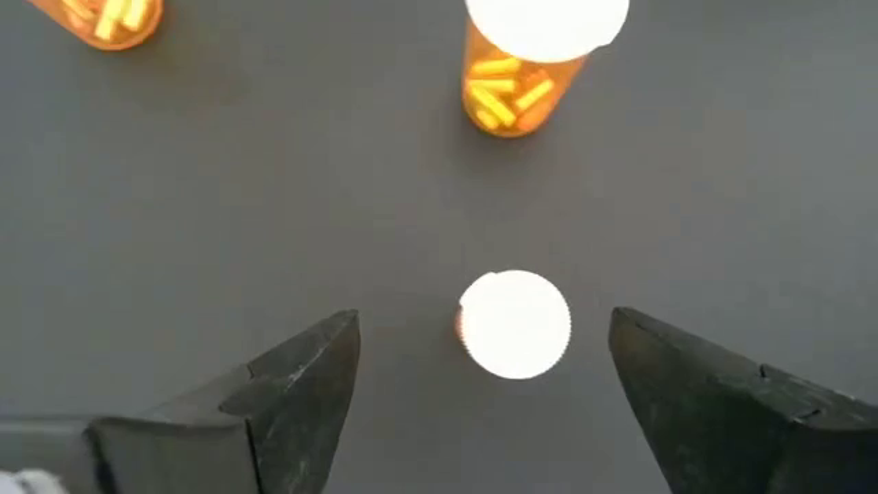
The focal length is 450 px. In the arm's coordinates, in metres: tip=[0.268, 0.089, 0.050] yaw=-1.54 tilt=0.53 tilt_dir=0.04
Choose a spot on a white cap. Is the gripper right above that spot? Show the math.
White cap: at (513, 323)
Spot straight below the gripper: (484, 323)
Gap right in the picture ≈ 0.007 m
Gap up in the picture ≈ 0.001 m
Picture right, in the arm's axes = (cos(yaw), sin(yaw)) = (cos(-1.54), sin(-1.54)) = (0.031, -1.000)
Picture up, in the arm's axes = (-sin(yaw), cos(yaw)) = (1.000, 0.031)
Move = gap right · picture right + gap up · picture up = 0.007 · (0.031, -1.000) + 0.001 · (1.000, 0.031) = (0.001, -0.007) m
Target = tip + move = (0.268, 0.089) + (0.001, -0.007) = (0.269, 0.082) m
Length of the move = √(0.001² + (-0.007)²) = 0.007 m
Lined up (within 0.02 m)? 0.007 < 0.02, so yes
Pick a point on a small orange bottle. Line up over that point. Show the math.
Small orange bottle: at (531, 39)
Spot straight below the gripper: (484, 323)
Gap right in the picture ≈ 0.013 m
Gap up in the picture ≈ 0.077 m
Picture right, in the arm's axes = (cos(yaw), sin(yaw)) = (cos(-1.54), sin(-1.54)) = (0.031, -1.000)
Picture up, in the arm's axes = (-sin(yaw), cos(yaw)) = (1.000, 0.031)
Move = gap right · picture right + gap up · picture up = 0.013 · (0.031, -1.000) + 0.077 · (1.000, 0.031) = (0.077, -0.011) m
Target = tip + move = (0.268, 0.089) + (0.077, -0.011) = (0.345, 0.078) m
Length of the move = √(0.077² + (-0.011)²) = 0.078 m
Lined up to begin with (within 0.02 m)? 0.078 ≥ 0.02, so no
